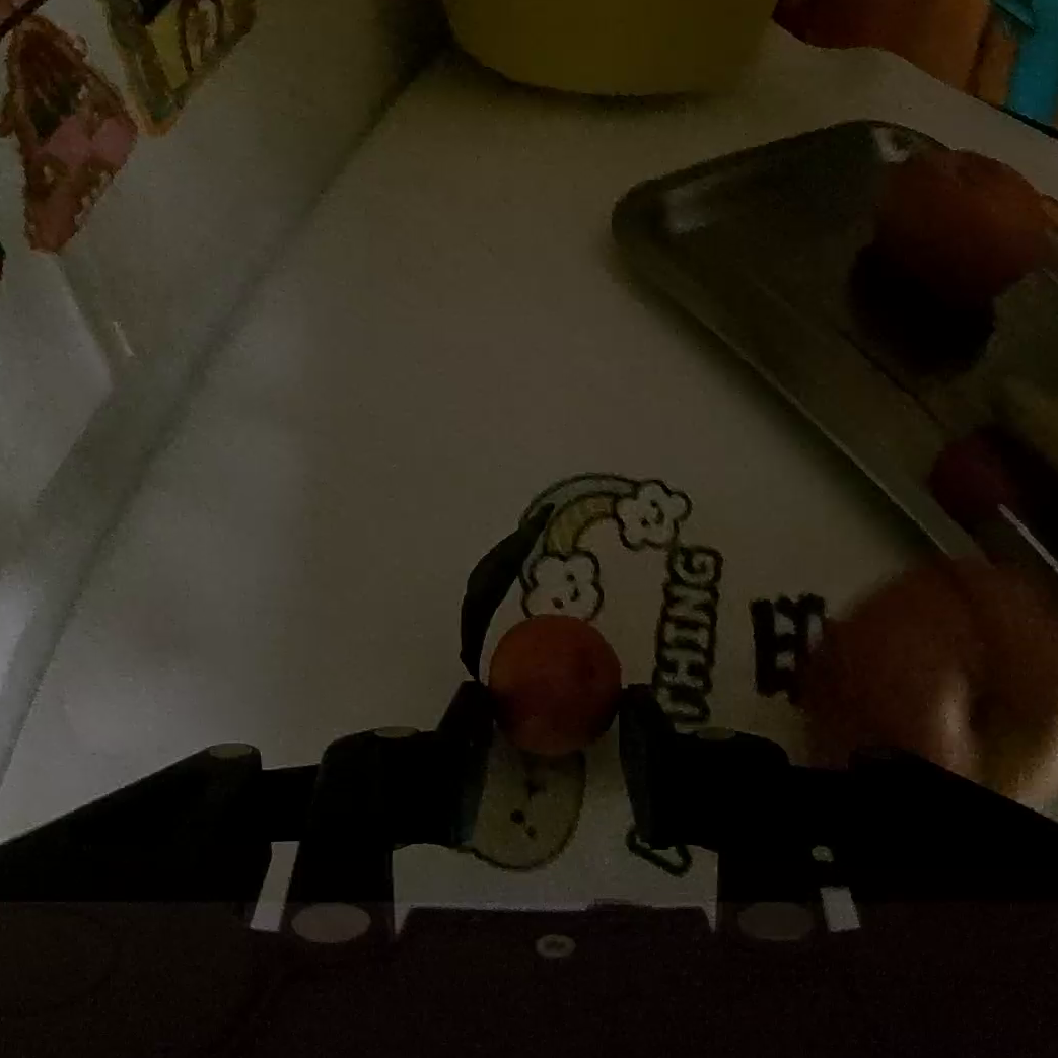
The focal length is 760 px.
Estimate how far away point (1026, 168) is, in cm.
34.7
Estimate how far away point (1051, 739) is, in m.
0.123
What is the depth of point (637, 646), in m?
0.189
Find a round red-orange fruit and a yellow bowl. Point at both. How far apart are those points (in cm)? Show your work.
Round red-orange fruit: at (555, 672), depth ~ 14.8 cm
Yellow bowl: at (549, 7), depth ~ 27.3 cm
Gap in the image plane ~ 25.1 cm
Depth gap = 27.3 - 14.8 = 12.5 cm
Straight-line distance = sqrt(gap in the image plane**2 + depth gap**2) = sqrt(25.1**2 + 12.5**2) = 28.0 cm
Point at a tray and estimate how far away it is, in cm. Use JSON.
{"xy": [752, 241], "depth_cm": 27.9}
